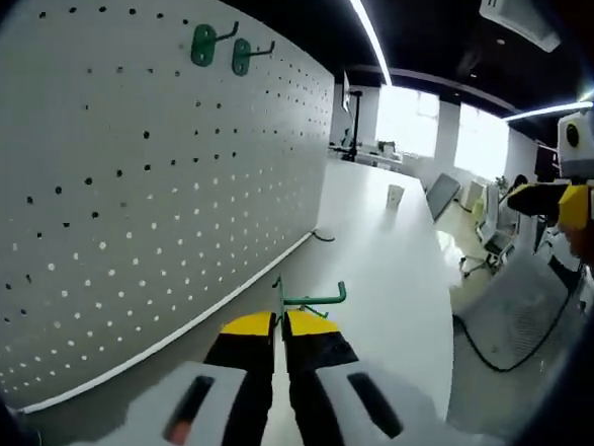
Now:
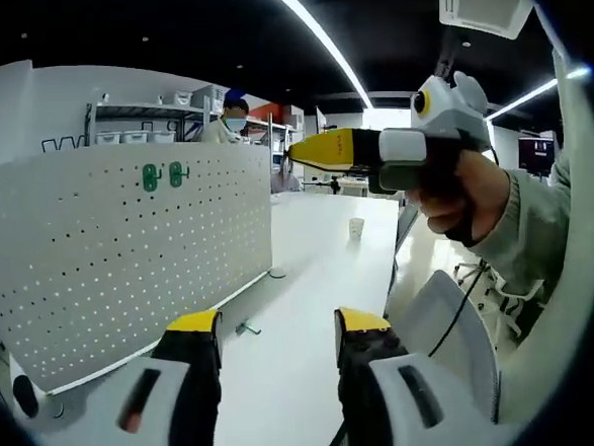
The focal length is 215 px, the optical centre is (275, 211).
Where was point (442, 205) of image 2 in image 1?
moved
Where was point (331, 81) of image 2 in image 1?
[357, 51]
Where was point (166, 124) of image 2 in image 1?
hidden
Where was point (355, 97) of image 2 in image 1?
[376, 71]
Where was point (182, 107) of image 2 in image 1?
hidden
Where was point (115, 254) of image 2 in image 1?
[108, 173]
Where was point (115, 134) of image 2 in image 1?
hidden
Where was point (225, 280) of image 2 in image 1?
[272, 237]
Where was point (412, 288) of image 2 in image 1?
hidden
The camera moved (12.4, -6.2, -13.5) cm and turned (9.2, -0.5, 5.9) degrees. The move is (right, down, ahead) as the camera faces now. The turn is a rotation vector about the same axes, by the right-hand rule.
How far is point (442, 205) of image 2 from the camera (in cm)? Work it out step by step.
In image 1: it moved, so can't triangulate
Depth by eye ≈ 13.3 cm
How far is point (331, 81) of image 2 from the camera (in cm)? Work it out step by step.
In image 1: (357, 51)
Lens distortion: too large to triangulate
Depth by eye ≈ 406.2 cm
